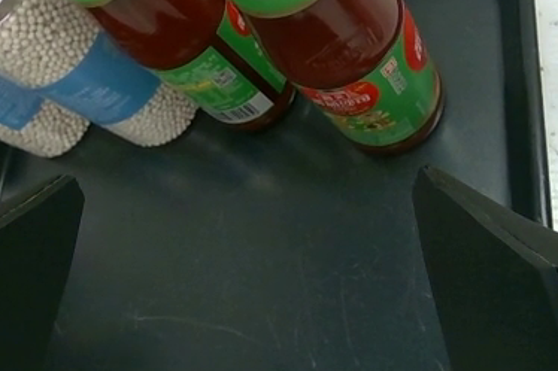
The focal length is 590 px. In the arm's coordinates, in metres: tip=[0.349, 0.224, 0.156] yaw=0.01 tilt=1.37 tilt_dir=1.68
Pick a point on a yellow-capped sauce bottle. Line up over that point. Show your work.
Yellow-capped sauce bottle: at (320, 2)
Going straight down, the gripper lands at: (392, 278)
Error right in the picture ≈ 0.020 m (measured in the arm's xy plane; from this camera angle, the point appears left of the landing spot)
Error up in the picture ≈ 0.057 m
Picture right, in the arm's axes = (cos(yaw), sin(yaw)) = (cos(0.01), sin(0.01)) = (1.000, 0.010)
Picture up, in the arm's axes = (-sin(yaw), cos(yaw)) = (-0.010, 1.000)
Move = error right · picture right + error up · picture up = 0.020 · (1.000, 0.010) + 0.057 · (-0.010, 1.000) = (0.019, 0.057) m
Goal = tip + move = (0.349, 0.224) + (0.019, 0.057) = (0.368, 0.281) m
Distance to move = √(0.019² + 0.057²) = 0.060 m
Lined up already (within 0.02 m)? 0.060 ≥ 0.02, so no
